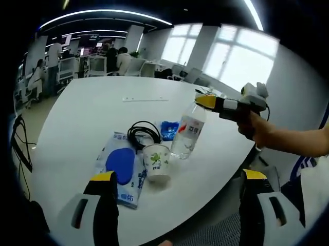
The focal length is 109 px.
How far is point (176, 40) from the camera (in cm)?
321.8
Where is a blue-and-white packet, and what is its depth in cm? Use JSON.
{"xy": [121, 167], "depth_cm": 23.5}
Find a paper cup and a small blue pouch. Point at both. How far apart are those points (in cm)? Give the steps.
Paper cup: at (156, 161), depth ≈ 23.7 cm
Small blue pouch: at (168, 129), depth ≈ 42.1 cm
Offset in the image plane ≈ 7.0 cm
Depth offset = 42.1 - 23.7 = 18.4 cm
Straight-line distance = √(offset in the image plane² + depth offset²) = √(7.0² + 18.4²) = 19.7 cm
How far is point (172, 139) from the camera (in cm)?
39.7
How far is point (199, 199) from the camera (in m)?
0.24
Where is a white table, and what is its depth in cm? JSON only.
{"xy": [92, 107], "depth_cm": 39.5}
